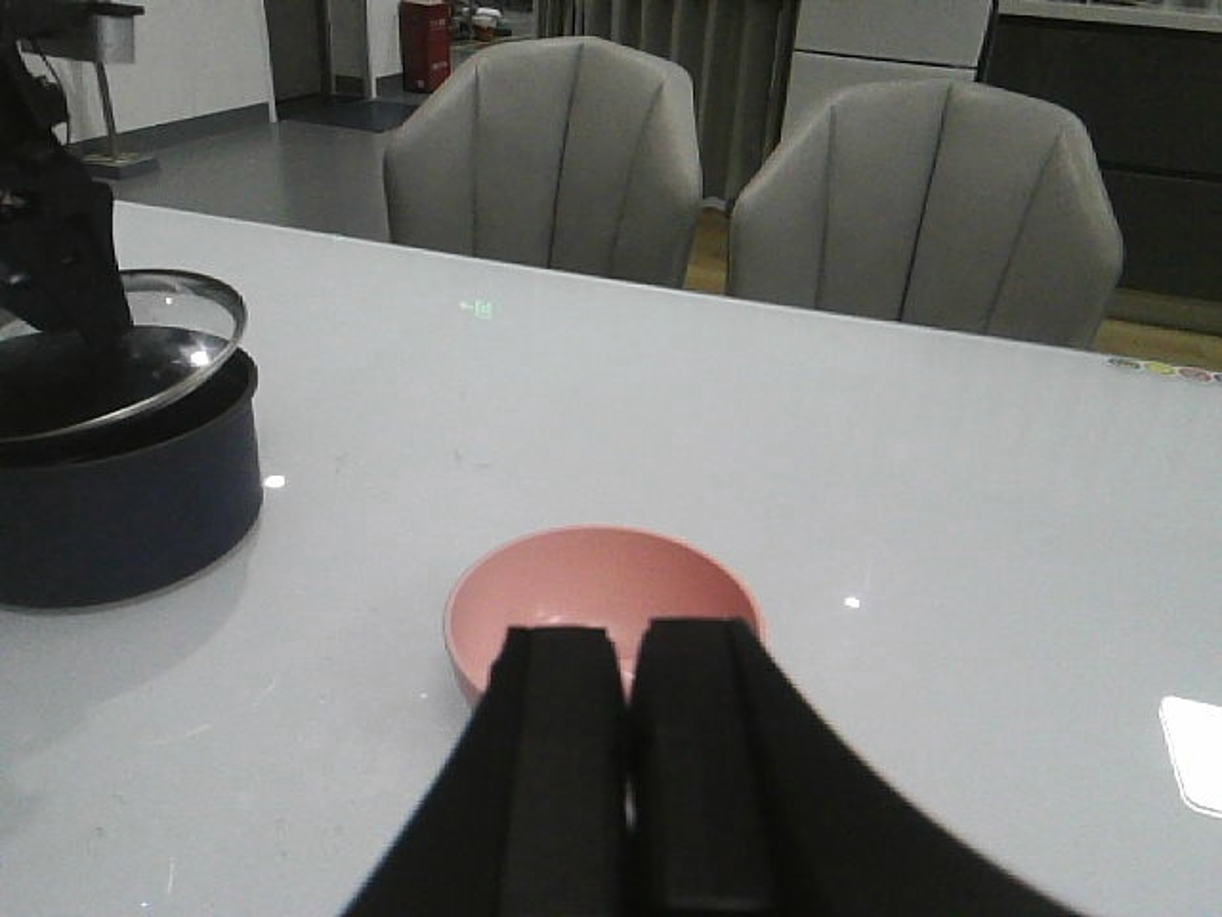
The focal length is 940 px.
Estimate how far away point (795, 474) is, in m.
0.634
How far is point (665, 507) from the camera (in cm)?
58.8
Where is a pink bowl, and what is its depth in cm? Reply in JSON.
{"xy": [604, 577], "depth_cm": 46.2}
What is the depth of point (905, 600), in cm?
51.9
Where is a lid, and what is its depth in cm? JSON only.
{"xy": [65, 386], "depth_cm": 46.6}
